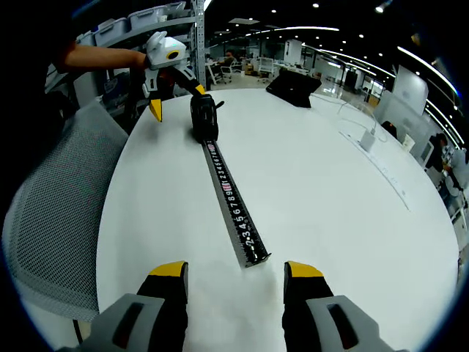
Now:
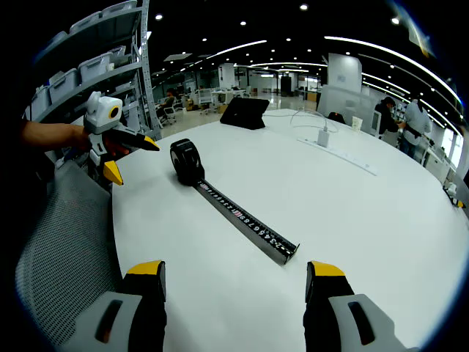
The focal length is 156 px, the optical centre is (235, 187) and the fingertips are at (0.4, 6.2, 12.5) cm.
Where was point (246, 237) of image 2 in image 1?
[223, 217]
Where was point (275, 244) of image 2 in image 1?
[246, 239]
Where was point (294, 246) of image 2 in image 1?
[265, 251]
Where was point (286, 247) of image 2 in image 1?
[256, 249]
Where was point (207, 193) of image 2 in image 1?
[209, 156]
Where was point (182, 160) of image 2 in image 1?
[196, 115]
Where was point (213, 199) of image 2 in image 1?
[212, 164]
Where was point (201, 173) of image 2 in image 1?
[215, 133]
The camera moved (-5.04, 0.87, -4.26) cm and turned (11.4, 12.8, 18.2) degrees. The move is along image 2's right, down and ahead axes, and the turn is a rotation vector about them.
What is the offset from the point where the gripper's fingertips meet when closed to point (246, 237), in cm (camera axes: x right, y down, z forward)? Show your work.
In image 1: (223, 217)
Lens distortion: small
With the camera's turn undone = (223, 217) rotated by (-11.4, -12.8, -18.2) degrees = (202, 261)
Disparity in x = 202 - 246 = -44 px
Pixels from centre = 202 - 235 = -33 px
Depth = (focal length * move right - pixels from centre * move ahead) / disparity = (156 * (-5.04) - (-33) * (-4.26)) / (-44) = (-786.24 - 140.58) / (-44) = -926.82 / (-44) = 21.1 cm
Right of the camera ≈ 1.5 cm
Down from the camera ≈ 7.0 cm
Offset = (right, down, depth) - fingertips = (1.5, 7.0, 21.1) - (0.4, 6.2, 12.5) = (1.1, 0.8, 8.6) cm
Between the fingers? no
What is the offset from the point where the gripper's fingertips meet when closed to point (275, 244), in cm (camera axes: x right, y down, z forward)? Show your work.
In image 1: (246, 239)
Lens distortion: small
With the camera's turn undone = (246, 239) rotated by (-11.4, -12.8, -18.2) degrees = (233, 275)
Disparity in x = 233 - 275 = -42 px
Pixels from centre = 233 - 235 = -2 px
Depth = (focal length * move right - pixels from centre * move ahead) / disparity = (156 * (-5.04) - (-2) * (-4.26)) / (-42) = (-786.24 - 8.52) / (-42) = -794.76 / (-42) = 18.9 cm
Right of the camera ≈ 5.1 cm
Down from the camera ≈ 7.5 cm
Offset = (right, down, depth) - fingertips = (5.1, 7.5, 18.9) - (0.4, 6.2, 12.5) = (4.7, 1.3, 6.4) cm
Between the fingers? no
